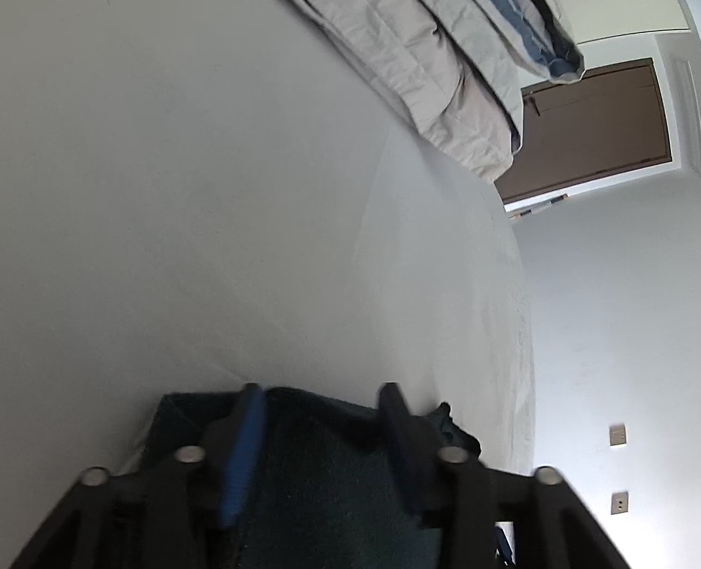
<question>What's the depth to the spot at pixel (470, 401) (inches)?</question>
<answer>Roughly 13.8in.</answer>
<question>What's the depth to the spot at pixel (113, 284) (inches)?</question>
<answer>Roughly 3.6in.</answer>
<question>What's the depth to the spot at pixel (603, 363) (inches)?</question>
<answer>Roughly 49.7in.</answer>
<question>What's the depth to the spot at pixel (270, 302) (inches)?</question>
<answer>Roughly 5.8in.</answer>
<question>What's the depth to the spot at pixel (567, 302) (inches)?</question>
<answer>Roughly 64.2in.</answer>
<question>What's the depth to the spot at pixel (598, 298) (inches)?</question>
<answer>Roughly 59.0in.</answer>
